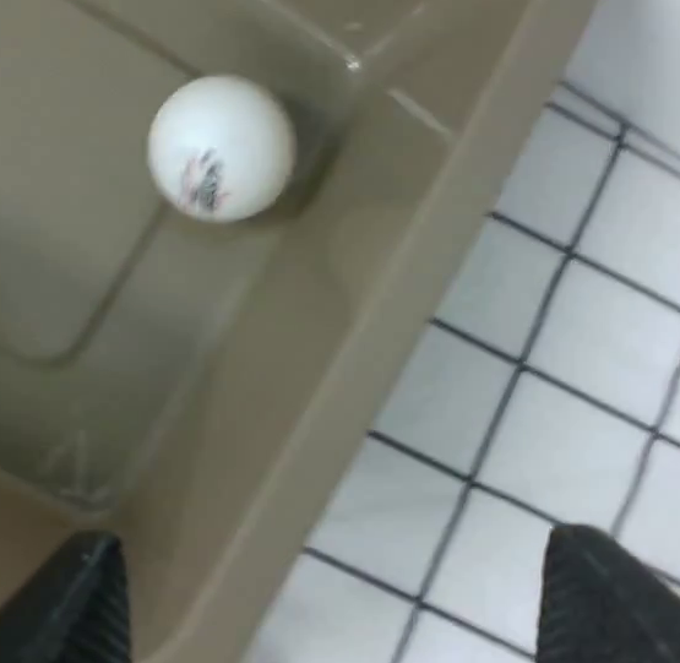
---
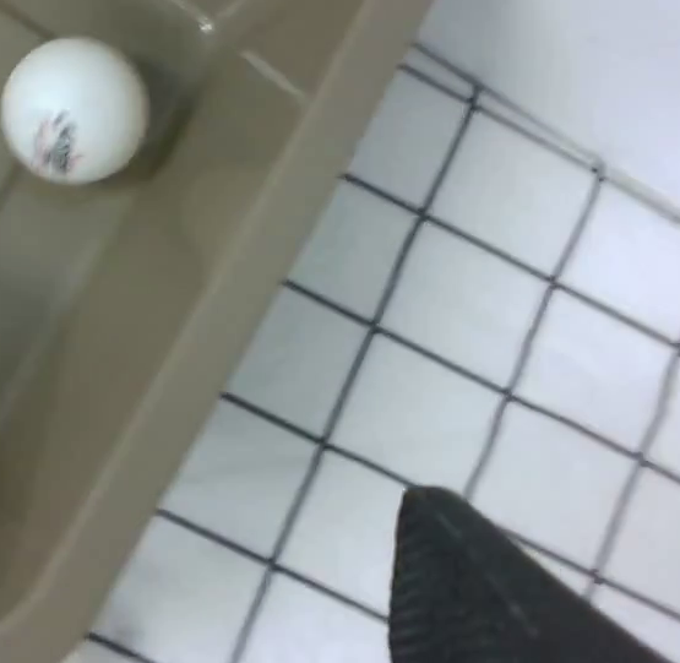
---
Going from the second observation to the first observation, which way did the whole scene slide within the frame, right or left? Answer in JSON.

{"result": "right"}

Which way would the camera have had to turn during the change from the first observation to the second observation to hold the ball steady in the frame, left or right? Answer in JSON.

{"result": "left"}

